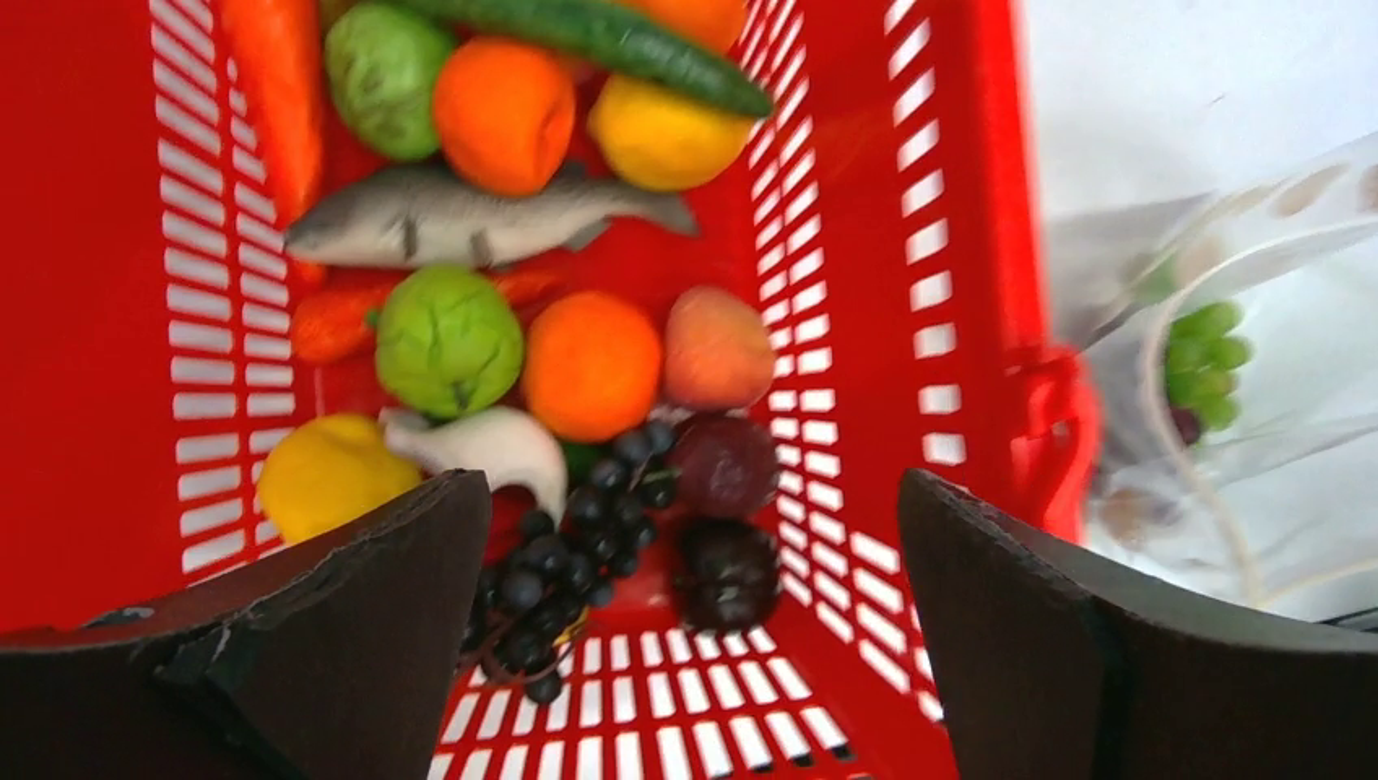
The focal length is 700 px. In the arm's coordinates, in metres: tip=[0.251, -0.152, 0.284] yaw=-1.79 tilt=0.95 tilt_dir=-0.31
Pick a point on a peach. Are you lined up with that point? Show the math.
Peach: at (720, 356)
Spot straight below the gripper: (641, 466)
Offset right in the picture ~ 0.038 m
Offset up in the picture ~ 0.055 m
Picture right, in the arm's axes = (cos(yaw), sin(yaw)) = (cos(-1.79), sin(-1.79)) = (-0.217, -0.976)
Picture up, in the arm's axes = (-sin(yaw), cos(yaw)) = (0.976, -0.217)
Move = offset right * picture right + offset up * picture up = 0.038 * (-0.217, -0.976) + 0.055 * (0.976, -0.217) = (0.045, -0.049) m
Target = tip + move = (0.251, -0.152) + (0.045, -0.049) = (0.296, -0.201) m
Distance to move = sqrt(0.045**2 + (-0.049)**2) = 0.067 m
Lined up (within 0.02 m)? 0.067 >= 0.02, so no
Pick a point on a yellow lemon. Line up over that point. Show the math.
Yellow lemon: at (332, 475)
Spot straight below the gripper: (641, 466)
Offset right in the picture ~ -0.141 m
Offset up in the picture ~ -0.003 m
Picture right, in the arm's axes = (cos(yaw), sin(yaw)) = (cos(-1.79), sin(-1.79)) = (-0.217, -0.976)
Picture up, in the arm's axes = (-sin(yaw), cos(yaw)) = (0.976, -0.217)
Move = offset right * picture right + offset up * picture up = -0.141 * (-0.217, -0.976) + (-0.003) * (0.976, -0.217) = (0.028, 0.138) m
Target = tip + move = (0.251, -0.152) + (0.028, 0.138) = (0.279, -0.014) m
Distance to move = sqrt(0.028**2 + 0.138**2) = 0.141 m
Lined up already (within 0.02 m)? 0.141 >= 0.02, so no
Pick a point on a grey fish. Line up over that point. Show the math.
Grey fish: at (413, 218)
Spot straight below the gripper: (641, 466)
Offset right in the picture ~ -0.114 m
Offset up in the picture ~ 0.124 m
Picture right, in the arm's axes = (cos(yaw), sin(yaw)) = (cos(-1.79), sin(-1.79)) = (-0.217, -0.976)
Picture up, in the arm's axes = (-sin(yaw), cos(yaw)) = (0.976, -0.217)
Move = offset right * picture right + offset up * picture up = -0.114 * (-0.217, -0.976) + 0.124 * (0.976, -0.217) = (0.146, 0.084) m
Target = tip + move = (0.251, -0.152) + (0.146, 0.084) = (0.397, -0.068) m
Distance to move = sqrt(0.146**2 + 0.084**2) = 0.168 m
Lined up already (within 0.02 m)? 0.168 >= 0.02, so no
